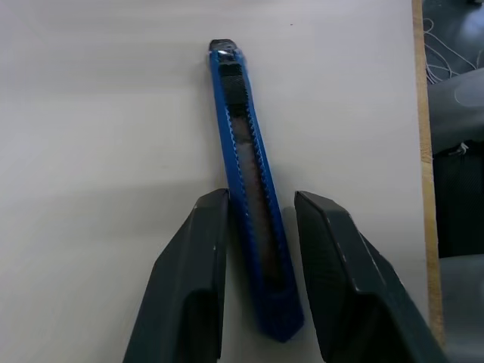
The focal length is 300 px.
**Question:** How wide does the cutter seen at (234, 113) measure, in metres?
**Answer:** It measures about 0.015 metres.

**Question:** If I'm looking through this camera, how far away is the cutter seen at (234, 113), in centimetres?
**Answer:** 10.8 centimetres, roughly.

